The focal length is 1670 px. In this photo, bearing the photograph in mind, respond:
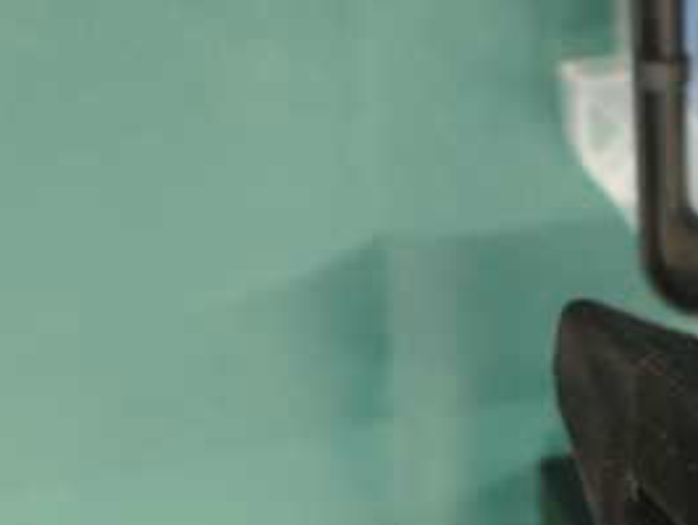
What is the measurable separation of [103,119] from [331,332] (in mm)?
80

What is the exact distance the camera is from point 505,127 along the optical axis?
40.1 centimetres

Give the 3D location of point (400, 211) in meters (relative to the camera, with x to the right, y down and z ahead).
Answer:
(0.013, -0.013, 0.405)

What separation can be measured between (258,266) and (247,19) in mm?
62

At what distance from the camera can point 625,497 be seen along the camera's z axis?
0.13 metres

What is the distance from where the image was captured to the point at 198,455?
42.3 cm

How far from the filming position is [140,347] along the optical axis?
0.41 meters

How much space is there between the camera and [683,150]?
0.30 meters

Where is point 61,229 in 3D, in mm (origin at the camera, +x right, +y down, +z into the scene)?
(-68, -8, 391)

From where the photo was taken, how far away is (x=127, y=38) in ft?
1.23

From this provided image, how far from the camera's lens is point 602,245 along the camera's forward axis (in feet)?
1.37

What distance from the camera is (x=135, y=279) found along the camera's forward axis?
0.40 m

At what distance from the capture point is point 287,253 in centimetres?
40.4

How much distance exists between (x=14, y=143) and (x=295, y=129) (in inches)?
2.60

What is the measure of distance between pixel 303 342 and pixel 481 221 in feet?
0.17

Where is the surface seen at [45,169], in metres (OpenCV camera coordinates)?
(-0.070, -0.022, 0.385)
